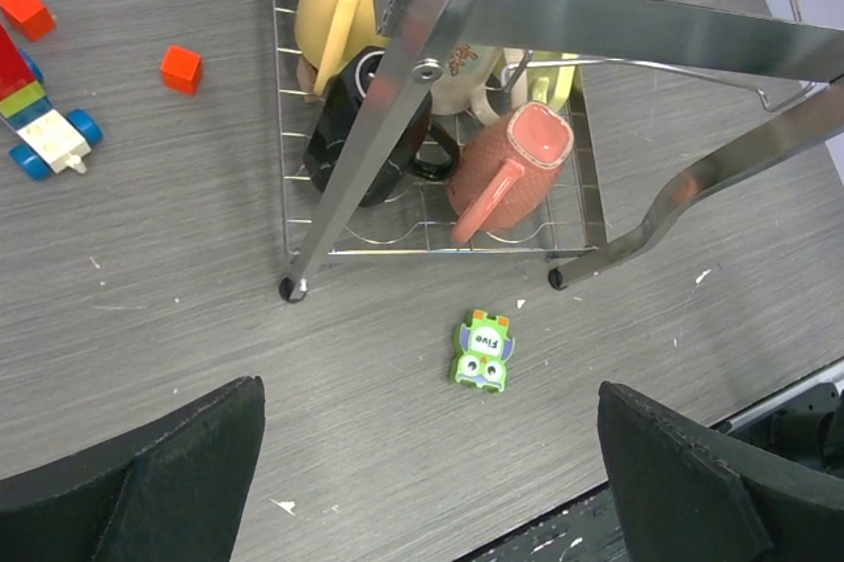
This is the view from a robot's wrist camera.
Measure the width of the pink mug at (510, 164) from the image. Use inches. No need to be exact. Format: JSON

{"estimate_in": 3}

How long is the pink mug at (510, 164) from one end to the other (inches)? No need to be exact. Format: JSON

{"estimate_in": 4}

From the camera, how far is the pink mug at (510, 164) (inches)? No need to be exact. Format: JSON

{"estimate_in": 16}

